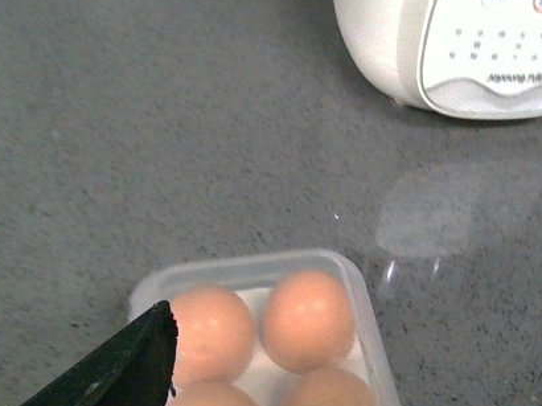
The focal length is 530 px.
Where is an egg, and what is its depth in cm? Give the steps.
Pixel: (307, 322)
Opposite edges: (292, 275), (318, 365)
Size in the image = sqrt((318 - 292)^2 + (365 - 275)^2) = 94 px
Actual size ≈ 3.8 cm
Distance from the camera = focal length * actual size / size in the image = 530 * 3.8 / 94 = 21.4 cm
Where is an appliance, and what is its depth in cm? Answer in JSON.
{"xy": [485, 1], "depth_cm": 32.1}
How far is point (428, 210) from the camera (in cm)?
34.3
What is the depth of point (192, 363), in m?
0.193
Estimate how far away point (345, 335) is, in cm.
20.9
